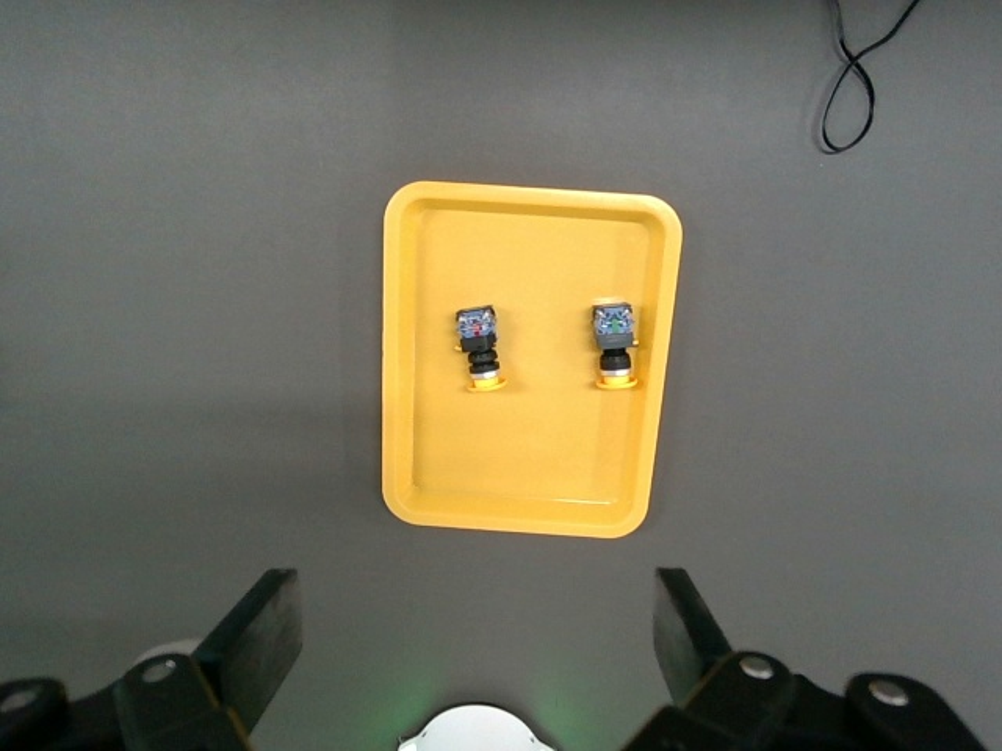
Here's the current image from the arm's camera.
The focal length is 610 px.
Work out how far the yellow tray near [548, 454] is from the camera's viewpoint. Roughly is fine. Maybe 62 cm.
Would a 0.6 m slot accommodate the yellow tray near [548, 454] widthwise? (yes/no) yes
